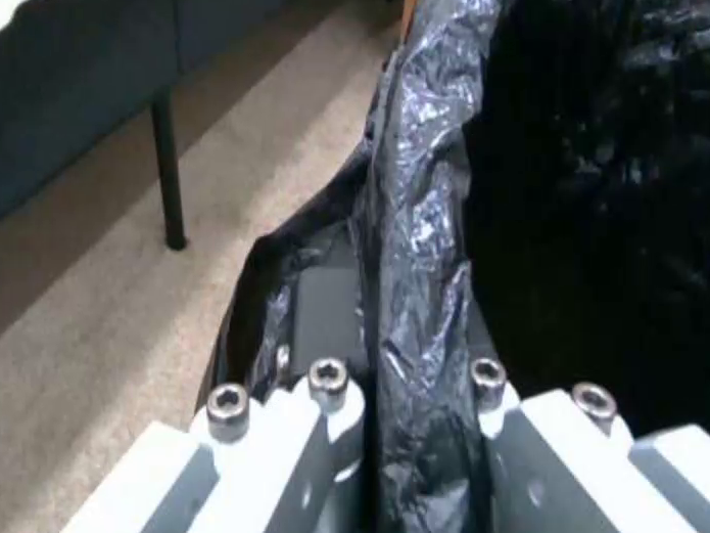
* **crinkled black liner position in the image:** (x=420, y=323)
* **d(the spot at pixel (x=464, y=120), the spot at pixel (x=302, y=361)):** 5.3 centimetres
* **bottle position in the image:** not found
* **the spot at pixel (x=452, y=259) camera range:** 9.9 centimetres
